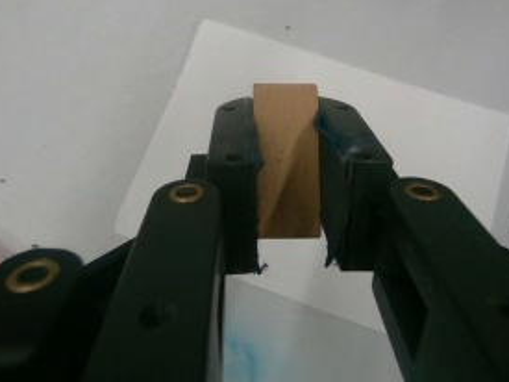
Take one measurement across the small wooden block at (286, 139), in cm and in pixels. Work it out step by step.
Physical size ≈ 3.9 cm
Edges: (285, 83), (289, 237)
Size in the image = √((289 − 285)² + (237 − 83)²) = 154 px
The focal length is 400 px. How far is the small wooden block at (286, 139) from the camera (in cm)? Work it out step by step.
Depth = focal length × physical size / size in the image = 400 × 3.9 / 154 = 10.1 cm
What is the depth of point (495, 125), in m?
0.17
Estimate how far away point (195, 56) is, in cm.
18.7
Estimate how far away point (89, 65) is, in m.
0.19
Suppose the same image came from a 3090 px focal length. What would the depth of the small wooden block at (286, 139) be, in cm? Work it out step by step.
Depth = focal length × physical size / size in the image = 3090 × 3.9 / 154 = 78.3 cm
